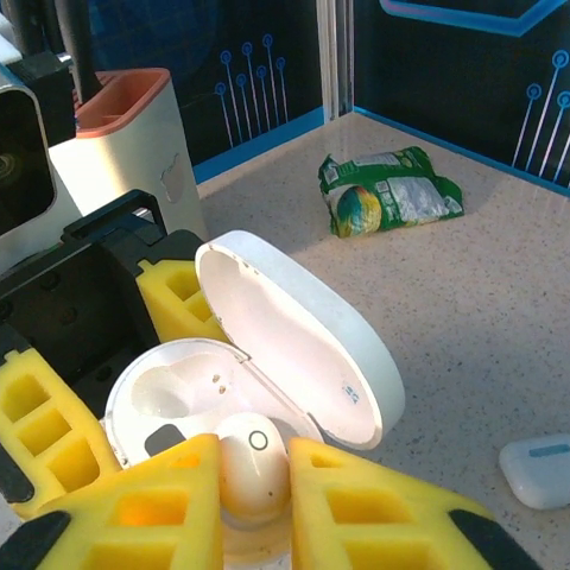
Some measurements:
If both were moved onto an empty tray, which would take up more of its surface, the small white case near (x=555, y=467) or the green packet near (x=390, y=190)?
The green packet
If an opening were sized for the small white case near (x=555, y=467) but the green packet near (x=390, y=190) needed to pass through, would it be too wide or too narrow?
Too narrow
